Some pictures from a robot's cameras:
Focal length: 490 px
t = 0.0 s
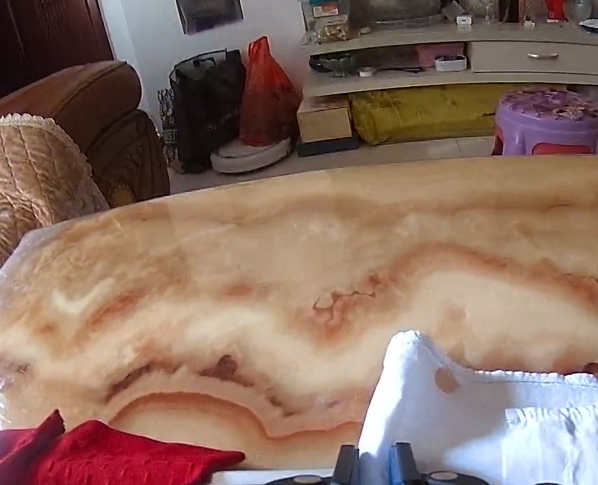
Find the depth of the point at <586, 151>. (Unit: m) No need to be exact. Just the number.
0.93

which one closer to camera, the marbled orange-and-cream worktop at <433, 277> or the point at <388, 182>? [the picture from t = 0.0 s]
marbled orange-and-cream worktop at <433, 277>

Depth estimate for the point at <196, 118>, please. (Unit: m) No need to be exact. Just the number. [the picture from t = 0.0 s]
1.70

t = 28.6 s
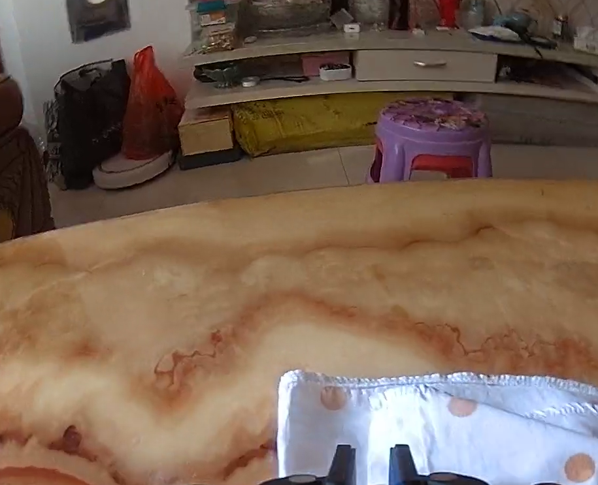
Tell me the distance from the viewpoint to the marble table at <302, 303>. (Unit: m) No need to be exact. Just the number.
0.28

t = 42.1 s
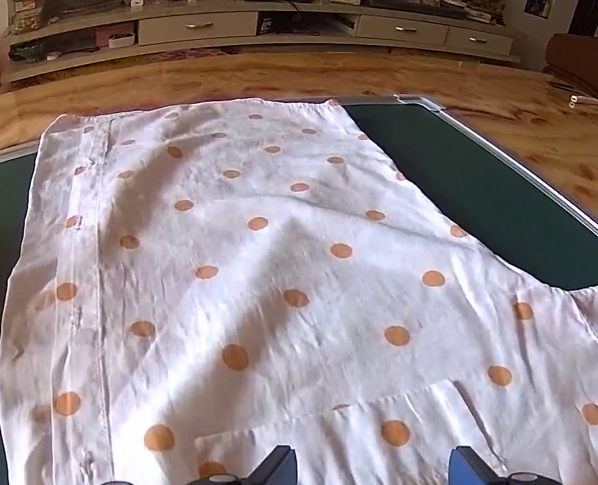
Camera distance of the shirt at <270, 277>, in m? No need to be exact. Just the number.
0.25

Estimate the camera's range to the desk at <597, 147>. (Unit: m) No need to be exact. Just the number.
0.60

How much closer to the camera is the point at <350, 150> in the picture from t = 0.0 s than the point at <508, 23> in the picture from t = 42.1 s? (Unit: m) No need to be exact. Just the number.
1.00

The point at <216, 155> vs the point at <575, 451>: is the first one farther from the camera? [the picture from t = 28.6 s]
yep

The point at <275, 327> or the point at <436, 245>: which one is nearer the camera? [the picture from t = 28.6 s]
point at <275, 327>

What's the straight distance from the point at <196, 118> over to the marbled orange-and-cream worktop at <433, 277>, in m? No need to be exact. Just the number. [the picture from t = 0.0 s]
1.57

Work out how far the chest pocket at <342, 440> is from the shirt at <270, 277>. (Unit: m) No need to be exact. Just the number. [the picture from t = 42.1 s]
0.10

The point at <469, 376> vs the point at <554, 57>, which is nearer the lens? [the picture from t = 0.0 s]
point at <469, 376>

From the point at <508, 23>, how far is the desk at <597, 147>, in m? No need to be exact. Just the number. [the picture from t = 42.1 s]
2.53

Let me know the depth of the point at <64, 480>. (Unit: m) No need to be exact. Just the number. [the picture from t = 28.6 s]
0.20

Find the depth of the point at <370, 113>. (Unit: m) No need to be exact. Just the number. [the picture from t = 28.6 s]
1.59

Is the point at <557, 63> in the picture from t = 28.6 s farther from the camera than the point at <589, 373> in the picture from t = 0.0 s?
yep

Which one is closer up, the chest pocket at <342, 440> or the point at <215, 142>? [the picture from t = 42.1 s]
chest pocket at <342, 440>

